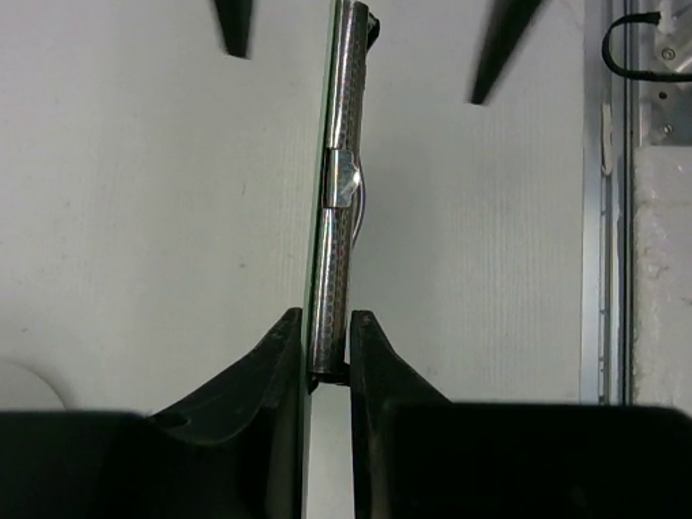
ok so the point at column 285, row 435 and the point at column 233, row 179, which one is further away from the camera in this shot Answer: the point at column 233, row 179
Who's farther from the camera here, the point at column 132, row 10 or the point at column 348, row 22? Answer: the point at column 132, row 10
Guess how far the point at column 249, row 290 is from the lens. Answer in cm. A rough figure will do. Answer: 42 centimetres
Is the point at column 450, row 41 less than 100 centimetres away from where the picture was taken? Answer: yes
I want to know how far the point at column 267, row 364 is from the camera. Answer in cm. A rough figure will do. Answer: 10 centimetres
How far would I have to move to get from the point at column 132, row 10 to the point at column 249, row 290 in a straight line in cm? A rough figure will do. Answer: 26 centimetres
